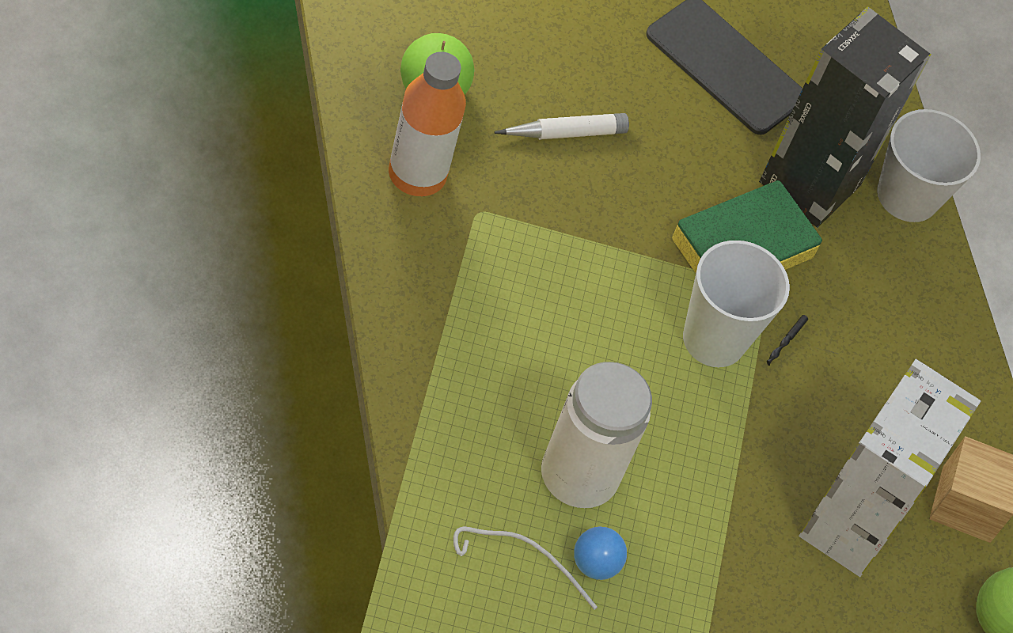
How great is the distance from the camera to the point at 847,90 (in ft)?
6.137

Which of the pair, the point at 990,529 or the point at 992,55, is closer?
the point at 990,529

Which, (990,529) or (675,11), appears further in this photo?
(675,11)

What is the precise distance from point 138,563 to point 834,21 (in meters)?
0.962

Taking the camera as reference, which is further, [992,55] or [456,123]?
[992,55]

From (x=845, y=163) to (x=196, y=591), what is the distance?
36.22 inches

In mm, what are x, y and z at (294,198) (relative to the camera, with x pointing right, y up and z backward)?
(-262, 147, -2719)

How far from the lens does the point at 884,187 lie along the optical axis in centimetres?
201.8

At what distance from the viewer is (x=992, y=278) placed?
2841 millimetres

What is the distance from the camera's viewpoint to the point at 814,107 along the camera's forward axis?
191.1cm

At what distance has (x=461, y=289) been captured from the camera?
1.908 meters

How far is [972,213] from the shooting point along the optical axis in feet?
9.486

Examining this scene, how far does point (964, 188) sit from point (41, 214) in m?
1.198

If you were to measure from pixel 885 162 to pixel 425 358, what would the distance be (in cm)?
47.0

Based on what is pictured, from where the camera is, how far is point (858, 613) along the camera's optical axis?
1.810 meters

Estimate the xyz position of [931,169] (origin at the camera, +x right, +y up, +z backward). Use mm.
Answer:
(396, 137, -2049)

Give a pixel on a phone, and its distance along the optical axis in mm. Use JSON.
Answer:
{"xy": [726, 65], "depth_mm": 2083}

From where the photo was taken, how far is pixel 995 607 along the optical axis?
1779 mm
